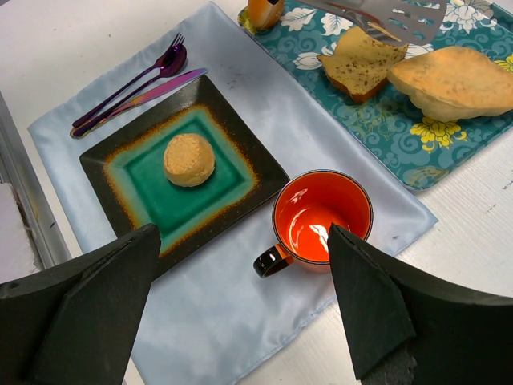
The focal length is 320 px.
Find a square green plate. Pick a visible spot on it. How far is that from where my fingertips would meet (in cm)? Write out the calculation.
Where the fingertips would meet: pixel (243, 232), depth ≈ 14.9 cm
Square green plate: pixel (123, 168), depth ≈ 42.0 cm
Forward = object depth − fingertip depth = 42.0 − 14.9 = 27.1 cm
Right of the fingertips ≈ -17.2 cm
Down from the fingertips ≈ -5.5 cm
Distance = √(forward² + right² + down²) = √(27.1² + (-17.2)² + (-5.5)²) = 32.6 cm
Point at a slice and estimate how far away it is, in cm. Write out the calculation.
Pixel: (453, 83)
Edge pixels: (447, 47), (455, 119)
Size in the image = √((455 − 447)² + (119 − 47)²) = 72 px
Real size ≈ 8.0 cm
Distance from the camera = focal length × real size ÷ size in the image = 320 × 8.0 ÷ 72 = 35.6 cm
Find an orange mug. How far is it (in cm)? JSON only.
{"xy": [321, 198], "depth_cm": 34.1}
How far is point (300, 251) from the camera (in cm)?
34.9
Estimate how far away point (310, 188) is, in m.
0.319
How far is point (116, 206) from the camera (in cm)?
40.1
